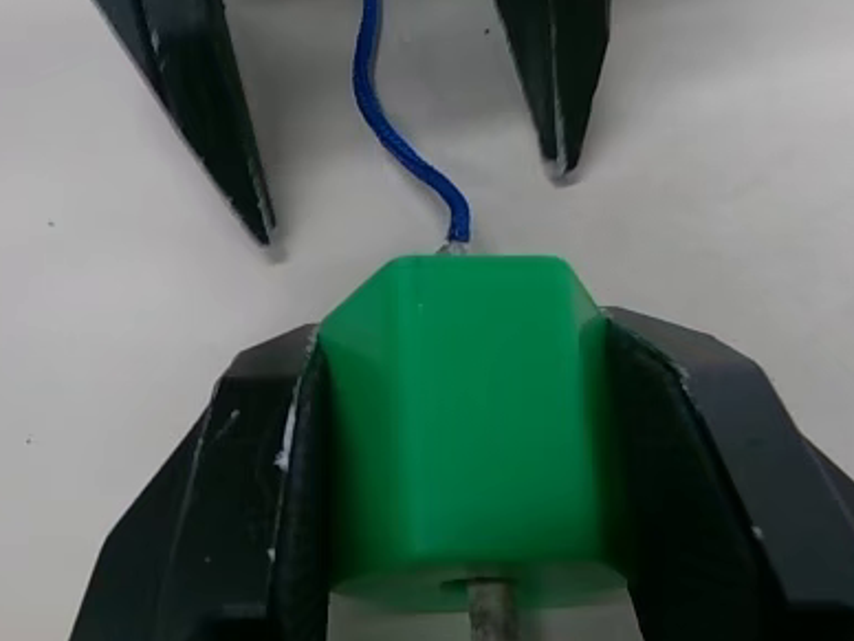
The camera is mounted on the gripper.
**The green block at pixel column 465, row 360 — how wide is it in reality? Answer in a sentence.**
Side to side, the width of the green block at pixel column 465, row 360 is about 2.6 cm.

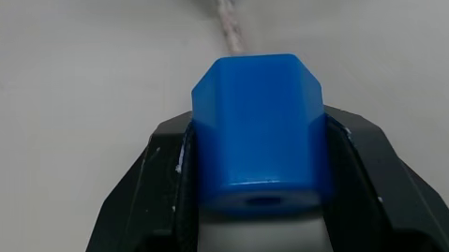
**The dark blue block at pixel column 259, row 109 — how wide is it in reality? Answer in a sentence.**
Side to side, the width of the dark blue block at pixel column 259, row 109 is about 2.8 cm.

